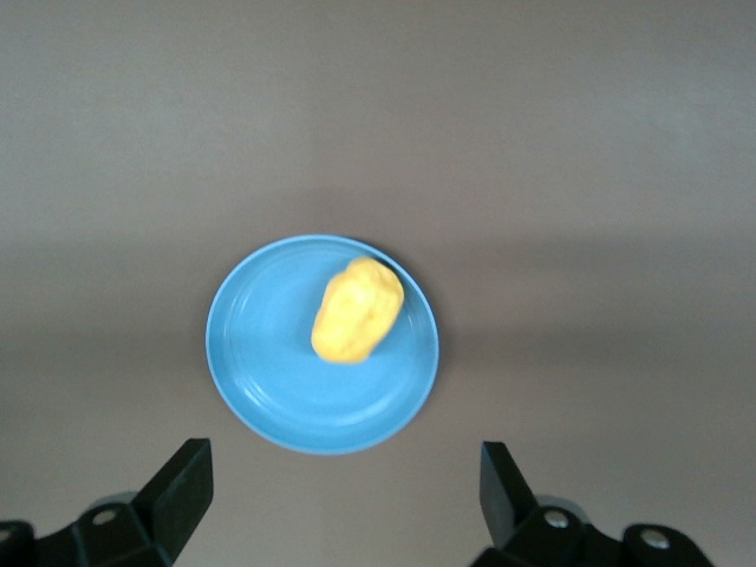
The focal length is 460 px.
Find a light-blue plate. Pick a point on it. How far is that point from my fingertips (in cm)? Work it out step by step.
Where the fingertips would meet: pixel (350, 451), depth ≈ 16.4 cm
Light-blue plate: pixel (311, 404), depth ≈ 41.9 cm
Forward = object depth − fingertip depth = 41.9 − 16.4 = 25.5 cm
Right of the fingertips ≈ -5.3 cm
Down from the fingertips ≈ 4.9 cm
Total distance = √(forward² + right² + down²) = √(25.5² + (-5.3)² + 4.9²) = 26.5 cm
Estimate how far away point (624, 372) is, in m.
0.409
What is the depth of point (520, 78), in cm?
35.6
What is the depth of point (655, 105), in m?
0.357
